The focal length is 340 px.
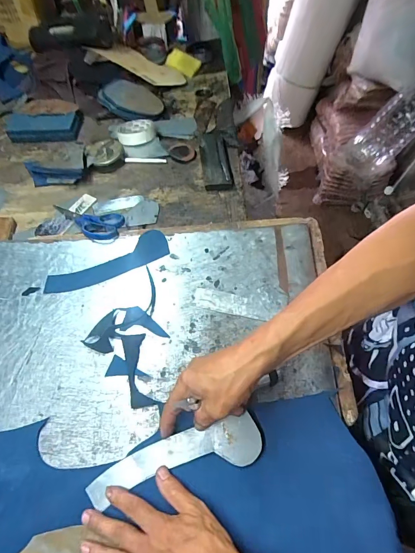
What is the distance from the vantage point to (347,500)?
36.3 cm

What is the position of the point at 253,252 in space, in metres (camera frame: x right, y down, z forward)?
(0.072, -0.038, 0.533)

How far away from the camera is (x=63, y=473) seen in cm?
39.7

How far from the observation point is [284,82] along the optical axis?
204.3cm

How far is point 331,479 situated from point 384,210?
59.98 inches

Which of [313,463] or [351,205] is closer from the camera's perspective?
[313,463]

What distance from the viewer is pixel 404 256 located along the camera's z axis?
32.7 centimetres

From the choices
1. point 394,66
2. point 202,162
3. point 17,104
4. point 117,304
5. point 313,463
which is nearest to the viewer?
point 313,463

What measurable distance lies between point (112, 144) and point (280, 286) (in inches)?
18.08

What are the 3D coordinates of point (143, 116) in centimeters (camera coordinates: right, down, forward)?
(-15.2, -38.1, 80.9)

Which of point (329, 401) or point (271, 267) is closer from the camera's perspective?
point (329, 401)

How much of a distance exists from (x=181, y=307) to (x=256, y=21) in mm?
1070

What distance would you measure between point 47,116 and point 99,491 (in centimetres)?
77.8

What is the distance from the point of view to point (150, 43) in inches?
36.15

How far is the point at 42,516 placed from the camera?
1.232 ft

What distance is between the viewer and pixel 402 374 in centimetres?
34.5

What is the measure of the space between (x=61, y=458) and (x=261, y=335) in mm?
288

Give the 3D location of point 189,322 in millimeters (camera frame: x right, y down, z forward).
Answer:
(-26, 66, 489)

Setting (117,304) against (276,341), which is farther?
(117,304)

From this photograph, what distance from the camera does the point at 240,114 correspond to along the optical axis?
3.432 feet

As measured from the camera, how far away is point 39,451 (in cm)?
41.2

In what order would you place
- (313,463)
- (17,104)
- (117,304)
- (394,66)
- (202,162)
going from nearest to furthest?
(313,463) → (117,304) → (202,162) → (17,104) → (394,66)

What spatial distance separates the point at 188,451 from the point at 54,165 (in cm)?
58.2
